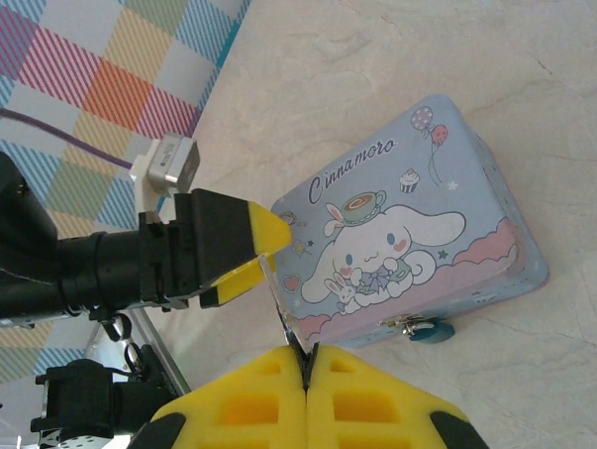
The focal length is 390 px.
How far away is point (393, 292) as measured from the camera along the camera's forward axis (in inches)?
9.47

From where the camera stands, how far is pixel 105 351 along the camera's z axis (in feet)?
2.301

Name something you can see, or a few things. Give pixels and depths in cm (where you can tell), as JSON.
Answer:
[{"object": "padlock", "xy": [428, 330], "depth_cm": 27.0}, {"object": "Cinnamoroll tin", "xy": [404, 233], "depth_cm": 24.6}, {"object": "key", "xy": [287, 315]}]

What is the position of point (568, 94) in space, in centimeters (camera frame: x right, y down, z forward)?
(18.9, -9.1, 26.9)

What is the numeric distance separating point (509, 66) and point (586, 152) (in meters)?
0.095

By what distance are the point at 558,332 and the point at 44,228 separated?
1.052ft

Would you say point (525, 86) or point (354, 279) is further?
point (525, 86)

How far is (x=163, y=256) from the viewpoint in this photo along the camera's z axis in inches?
9.46

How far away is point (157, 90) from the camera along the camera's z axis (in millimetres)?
682

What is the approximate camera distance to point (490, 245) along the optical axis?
8.17 inches

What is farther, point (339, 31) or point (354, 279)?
point (339, 31)

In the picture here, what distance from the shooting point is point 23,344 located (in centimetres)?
69.5

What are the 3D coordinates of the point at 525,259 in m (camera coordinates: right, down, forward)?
(0.119, 0.018, 0.203)

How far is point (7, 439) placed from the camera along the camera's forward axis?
0.384m

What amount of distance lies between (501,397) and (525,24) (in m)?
0.280

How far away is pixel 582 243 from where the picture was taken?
9.49 inches

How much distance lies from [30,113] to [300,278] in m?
0.541

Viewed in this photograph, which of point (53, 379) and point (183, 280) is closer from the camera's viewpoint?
point (183, 280)
